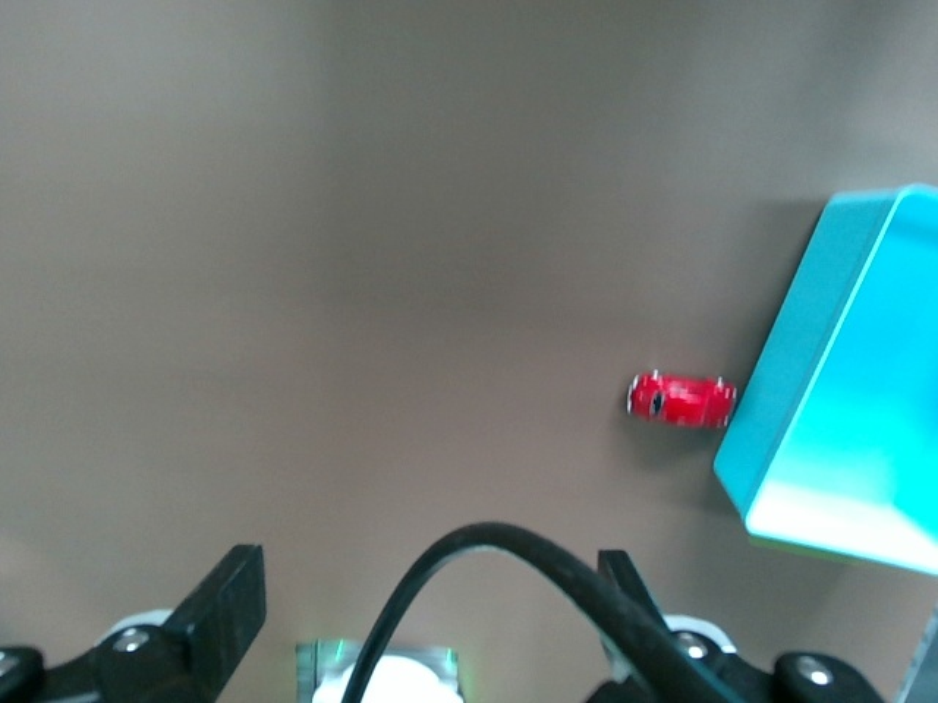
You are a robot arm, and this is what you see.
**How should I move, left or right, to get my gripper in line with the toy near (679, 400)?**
Right

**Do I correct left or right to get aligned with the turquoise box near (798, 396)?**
Right

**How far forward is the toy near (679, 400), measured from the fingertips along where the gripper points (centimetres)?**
31.2 centimetres

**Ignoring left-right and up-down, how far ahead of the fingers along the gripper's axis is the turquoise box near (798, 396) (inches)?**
9.8 inches

